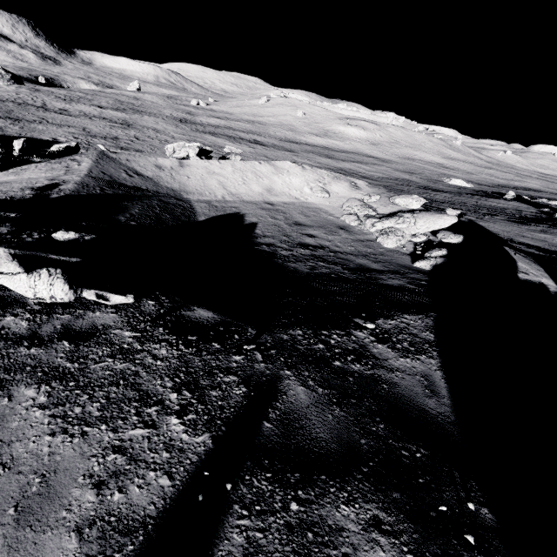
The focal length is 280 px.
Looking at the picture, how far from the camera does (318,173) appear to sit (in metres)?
16.0

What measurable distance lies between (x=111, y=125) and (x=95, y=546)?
64.3 metres

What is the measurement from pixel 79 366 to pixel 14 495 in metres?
1.32

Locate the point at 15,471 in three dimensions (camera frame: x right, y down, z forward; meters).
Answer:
(-2.05, 1.50, 2.17)

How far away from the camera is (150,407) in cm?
277

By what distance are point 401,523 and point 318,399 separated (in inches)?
47.1

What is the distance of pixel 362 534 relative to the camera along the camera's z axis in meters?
1.99

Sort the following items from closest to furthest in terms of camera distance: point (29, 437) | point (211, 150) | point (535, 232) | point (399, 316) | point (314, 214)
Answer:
point (29, 437), point (399, 316), point (314, 214), point (211, 150), point (535, 232)

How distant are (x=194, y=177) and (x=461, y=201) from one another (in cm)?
3678

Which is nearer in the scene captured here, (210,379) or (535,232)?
(210,379)

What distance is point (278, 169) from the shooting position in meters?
15.9

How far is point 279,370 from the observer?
3.38 metres

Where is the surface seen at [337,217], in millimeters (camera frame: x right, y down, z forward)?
(2652, -2769, 12570)

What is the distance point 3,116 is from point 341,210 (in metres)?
56.1

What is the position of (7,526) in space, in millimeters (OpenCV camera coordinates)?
(-1822, 1664, 1872)

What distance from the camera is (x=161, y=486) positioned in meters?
2.16

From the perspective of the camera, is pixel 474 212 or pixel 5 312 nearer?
pixel 5 312

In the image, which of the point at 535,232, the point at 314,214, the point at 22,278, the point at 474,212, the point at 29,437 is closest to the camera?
the point at 29,437

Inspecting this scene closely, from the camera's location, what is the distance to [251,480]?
2.25m

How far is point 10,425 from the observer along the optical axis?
249 centimetres

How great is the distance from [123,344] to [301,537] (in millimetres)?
2824

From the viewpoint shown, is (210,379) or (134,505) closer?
(134,505)

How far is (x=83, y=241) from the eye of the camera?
19.7 feet
